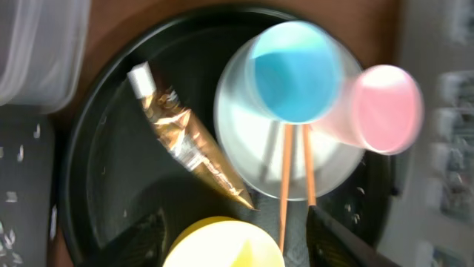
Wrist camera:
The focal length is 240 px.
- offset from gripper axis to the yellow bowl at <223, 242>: 1.4 cm to the left and 14.4 cm down
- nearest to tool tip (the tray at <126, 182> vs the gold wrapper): the gold wrapper
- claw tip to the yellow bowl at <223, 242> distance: 18.1 cm
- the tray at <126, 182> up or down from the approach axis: down
